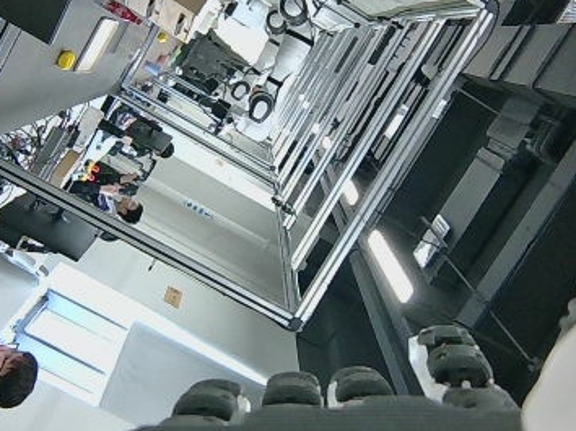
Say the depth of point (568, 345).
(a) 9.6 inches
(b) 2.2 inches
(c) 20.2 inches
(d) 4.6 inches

d

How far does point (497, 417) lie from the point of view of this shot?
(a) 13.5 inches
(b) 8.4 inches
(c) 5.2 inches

c

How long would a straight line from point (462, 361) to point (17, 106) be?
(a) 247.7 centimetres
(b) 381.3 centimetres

a

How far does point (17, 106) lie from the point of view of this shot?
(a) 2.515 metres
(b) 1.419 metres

a

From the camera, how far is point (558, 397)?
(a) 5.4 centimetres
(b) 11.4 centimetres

b

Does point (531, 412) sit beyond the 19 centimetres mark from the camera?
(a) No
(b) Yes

a

